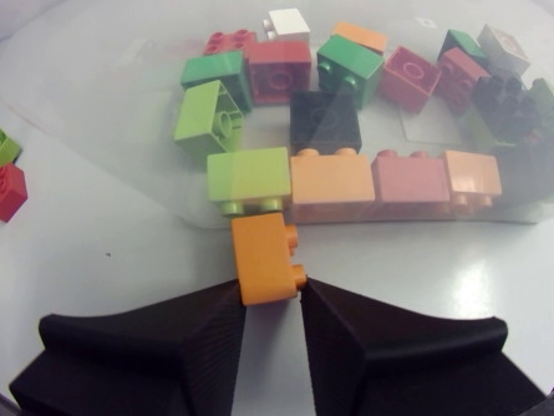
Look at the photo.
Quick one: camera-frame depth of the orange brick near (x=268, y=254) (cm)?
9.8 cm
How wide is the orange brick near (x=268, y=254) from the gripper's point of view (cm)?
2.0 cm
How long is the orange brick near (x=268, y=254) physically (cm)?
3.1 cm
